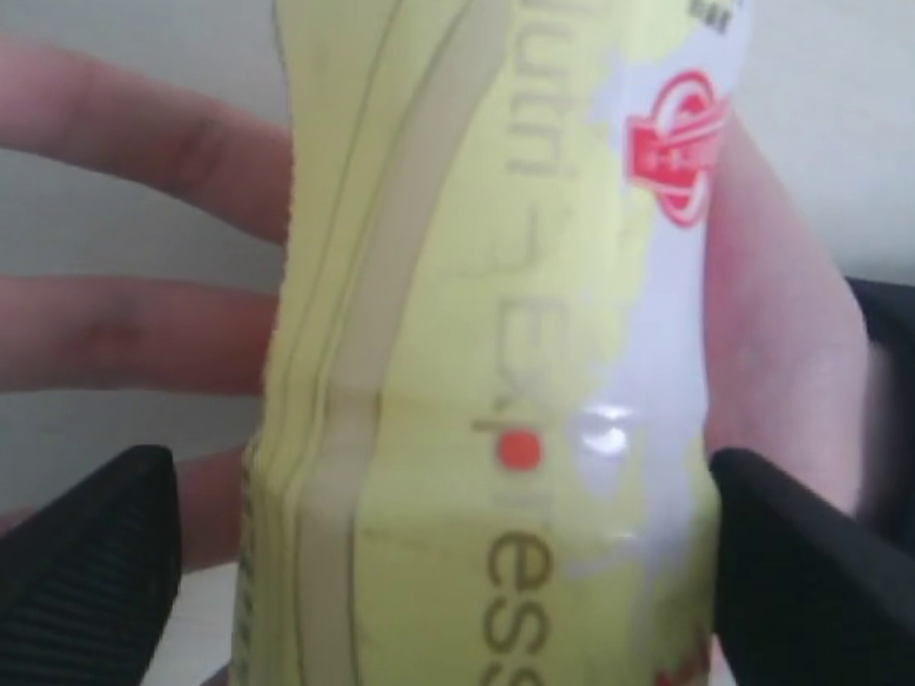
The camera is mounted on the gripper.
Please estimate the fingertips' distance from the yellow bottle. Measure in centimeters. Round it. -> 4 cm
